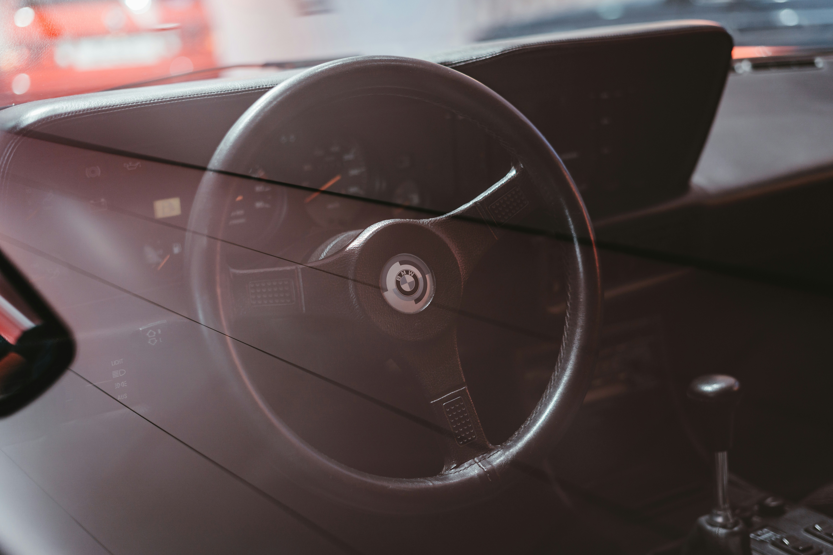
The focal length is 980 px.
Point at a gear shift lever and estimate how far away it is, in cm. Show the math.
Location: (716, 433)
Opposite edges: (713, 374), (723, 528)
Size in pixels = √((723 − 713)² + (528 − 374)²) = 154 px
True size ≈ 15.8 cm
Depth = focal length × true size ÷ size in pixels = 980 × 15.8 ÷ 154 = 100.5 cm
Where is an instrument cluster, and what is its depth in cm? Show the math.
Location: (361, 171)
Opposite edges: (231, 204), (489, 141)
Size in pixels = √((489 − 231)² + (204 − 141)²) = 266 px
True size ≈ 26.4 cm
Depth = focal length × true size ÷ size in pixels = 980 × 26.4 ÷ 266 = 97.3 cm
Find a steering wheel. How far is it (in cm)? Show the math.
Location: (409, 283)
Opposite edges: (316, 66), (495, 489)
Size in pixels = √((495 − 316)² + (489 − 66)²) = 459 px
True size ≈ 37.3 cm
Depth = focal length × true size ÷ size in pixels = 980 × 37.3 ÷ 459 = 79.6 cm
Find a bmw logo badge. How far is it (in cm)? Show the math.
Location: (406, 284)
Opposite edges: (396, 255), (418, 311)
Size in pixels = √((418 − 396)² + (311 − 255)²) = 60 px
True size ≈ 4.9 cm
Depth = focal length × true size ÷ size in pixels = 980 × 4.9 ÷ 60 = 80.0 cm
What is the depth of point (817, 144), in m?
1.327
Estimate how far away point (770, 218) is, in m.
1.292
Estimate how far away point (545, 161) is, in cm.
84.7
